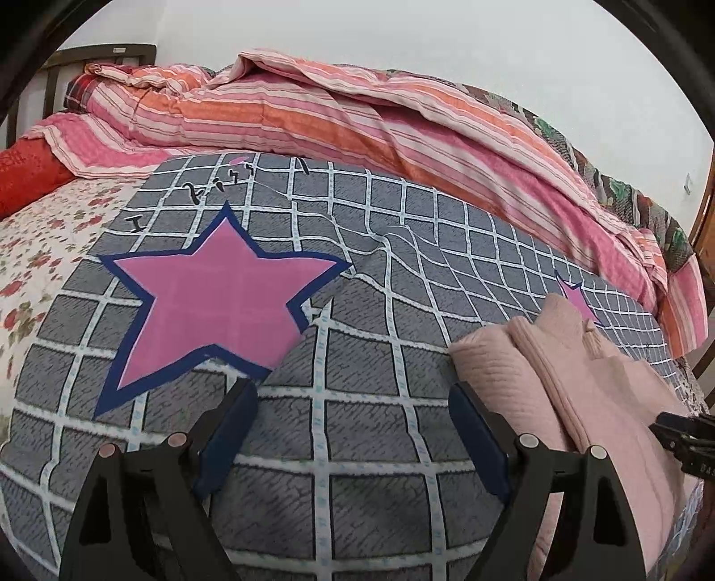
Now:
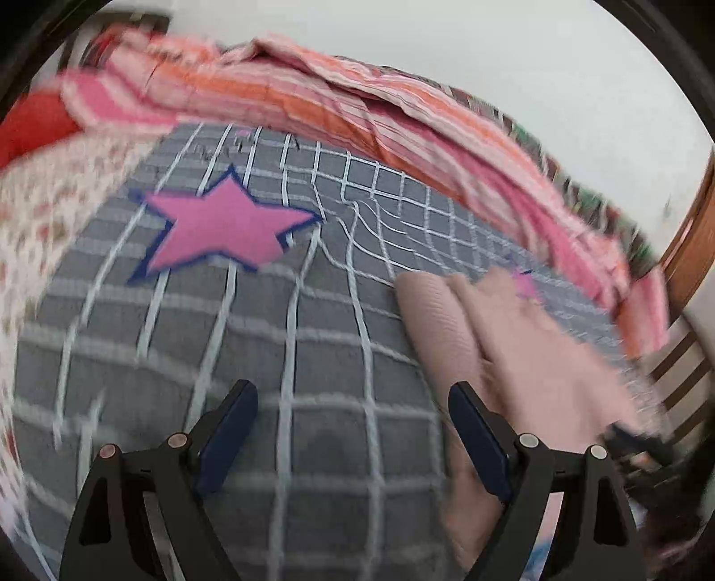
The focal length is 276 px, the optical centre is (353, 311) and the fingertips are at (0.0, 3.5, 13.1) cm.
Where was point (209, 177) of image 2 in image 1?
[199, 222]
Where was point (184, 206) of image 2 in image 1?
[169, 268]
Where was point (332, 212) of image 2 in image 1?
[359, 252]
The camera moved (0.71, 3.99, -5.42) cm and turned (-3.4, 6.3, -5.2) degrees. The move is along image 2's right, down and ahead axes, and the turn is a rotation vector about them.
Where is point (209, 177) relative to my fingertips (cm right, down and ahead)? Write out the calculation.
In image 1: (199, 222)
Lens distortion: too large to triangulate
Depth by eye ≈ 22.8 cm
Right of the camera ≈ -14.6 cm
Down from the camera ≈ -13.5 cm
Offset = (right, down, depth) − fingertips = (-14.6, -13.5, 22.8) − (0.0, 3.5, 13.1) = (-14.6, -17.0, 9.7) cm
Between the fingers? no
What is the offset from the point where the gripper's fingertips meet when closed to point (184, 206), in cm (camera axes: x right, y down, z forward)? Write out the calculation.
In image 1: (169, 268)
Lens distortion: too large to triangulate
Depth by eye ≈ 18.8 cm
Right of the camera ≈ -14.2 cm
Down from the camera ≈ -8.8 cm
Offset = (right, down, depth) − fingertips = (-14.2, -8.8, 18.8) − (0.0, 3.5, 13.1) = (-14.2, -12.3, 5.7) cm
Between the fingers? no
